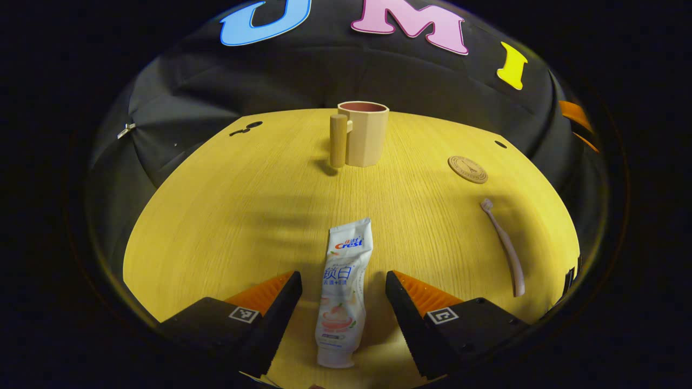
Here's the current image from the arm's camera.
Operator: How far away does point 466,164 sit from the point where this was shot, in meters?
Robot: 0.284m.
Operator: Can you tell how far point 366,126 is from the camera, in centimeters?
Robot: 21.9cm.
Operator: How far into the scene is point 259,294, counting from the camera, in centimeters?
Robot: 9.2cm.
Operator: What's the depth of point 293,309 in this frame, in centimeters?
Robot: 10.5cm.
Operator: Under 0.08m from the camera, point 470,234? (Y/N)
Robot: N.
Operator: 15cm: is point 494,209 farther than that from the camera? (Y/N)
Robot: Y.
